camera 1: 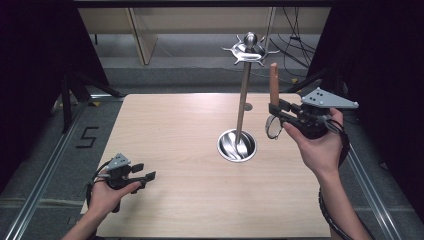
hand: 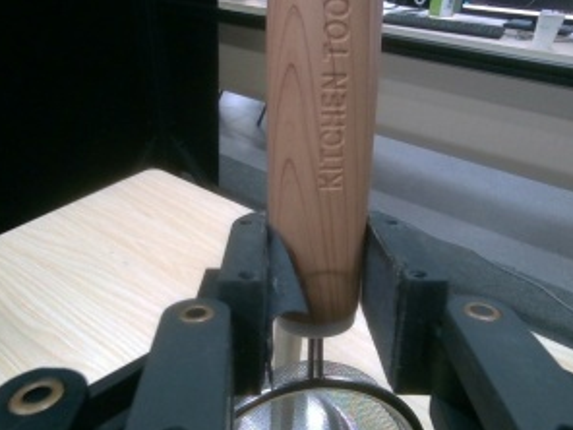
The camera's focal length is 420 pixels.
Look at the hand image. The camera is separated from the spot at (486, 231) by 183.0 cm.
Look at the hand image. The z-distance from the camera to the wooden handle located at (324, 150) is 8.8 cm.
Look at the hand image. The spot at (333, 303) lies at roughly 9.7 cm from the camera.
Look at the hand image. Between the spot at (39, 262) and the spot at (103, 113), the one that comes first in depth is the spot at (39, 262).
